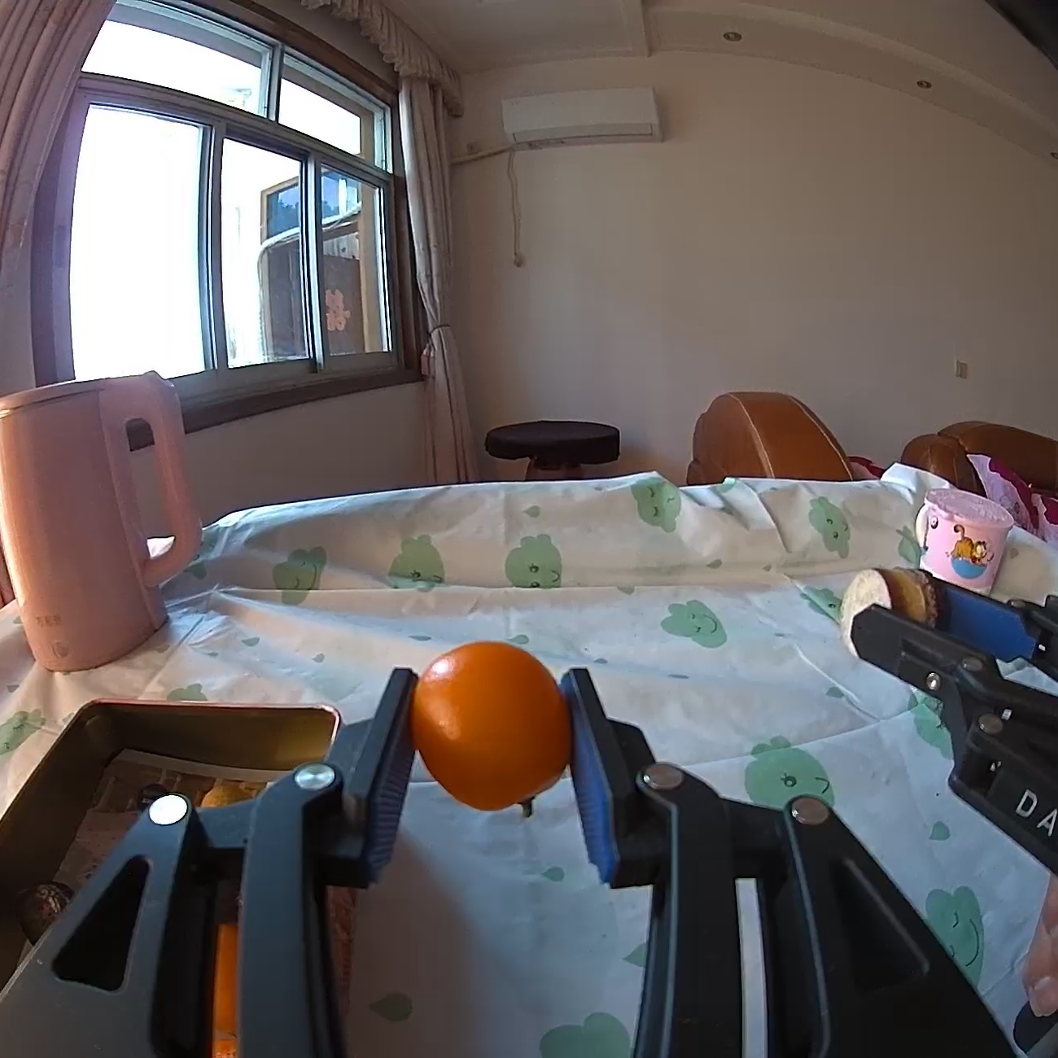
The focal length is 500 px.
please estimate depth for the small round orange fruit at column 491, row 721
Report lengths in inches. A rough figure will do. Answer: ~4 inches
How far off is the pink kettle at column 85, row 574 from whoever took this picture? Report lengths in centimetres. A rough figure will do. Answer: ~28 centimetres
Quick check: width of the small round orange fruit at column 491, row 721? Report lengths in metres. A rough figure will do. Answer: ~0.03 metres
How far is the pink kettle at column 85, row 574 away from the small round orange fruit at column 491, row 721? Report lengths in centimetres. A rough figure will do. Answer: ~35 centimetres
